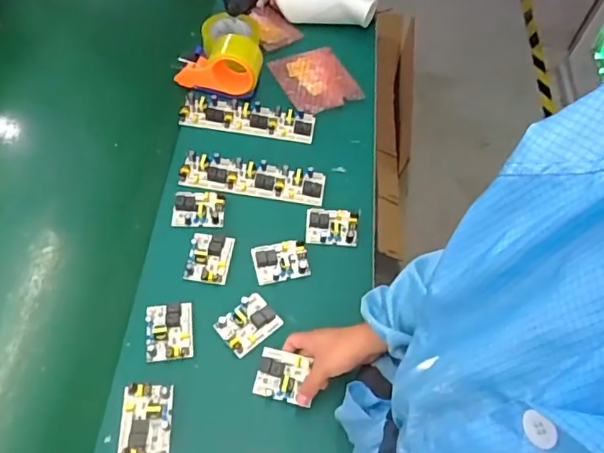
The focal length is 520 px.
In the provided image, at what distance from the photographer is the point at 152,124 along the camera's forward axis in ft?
3.104

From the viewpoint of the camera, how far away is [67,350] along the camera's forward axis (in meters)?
0.763

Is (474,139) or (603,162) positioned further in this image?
(474,139)

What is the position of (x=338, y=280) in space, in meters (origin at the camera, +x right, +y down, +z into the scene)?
(0.057, 0.083, 0.808)

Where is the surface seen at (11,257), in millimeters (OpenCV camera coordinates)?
(-461, 49, 829)

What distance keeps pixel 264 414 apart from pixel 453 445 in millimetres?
400

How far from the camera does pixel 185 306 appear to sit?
0.758m

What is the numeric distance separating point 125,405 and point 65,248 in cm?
27.6

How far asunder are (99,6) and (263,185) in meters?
0.634

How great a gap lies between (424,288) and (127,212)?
0.512 meters

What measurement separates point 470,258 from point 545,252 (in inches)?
2.66

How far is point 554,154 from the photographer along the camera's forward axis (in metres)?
0.327

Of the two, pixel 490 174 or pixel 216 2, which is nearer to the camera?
pixel 216 2

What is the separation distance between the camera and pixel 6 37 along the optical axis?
1.104 m

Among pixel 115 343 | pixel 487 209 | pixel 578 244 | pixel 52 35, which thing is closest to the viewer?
pixel 578 244

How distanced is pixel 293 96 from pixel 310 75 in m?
0.062

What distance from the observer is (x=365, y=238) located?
84.5cm

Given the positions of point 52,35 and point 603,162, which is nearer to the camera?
point 603,162

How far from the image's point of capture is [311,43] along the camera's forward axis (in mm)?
1086

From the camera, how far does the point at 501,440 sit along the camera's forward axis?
29.5cm

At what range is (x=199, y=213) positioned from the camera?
833 millimetres

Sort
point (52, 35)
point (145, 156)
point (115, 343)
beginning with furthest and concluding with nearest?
point (52, 35)
point (145, 156)
point (115, 343)

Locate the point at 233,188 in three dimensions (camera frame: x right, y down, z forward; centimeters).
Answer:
(-11.4, -6.4, 87.7)
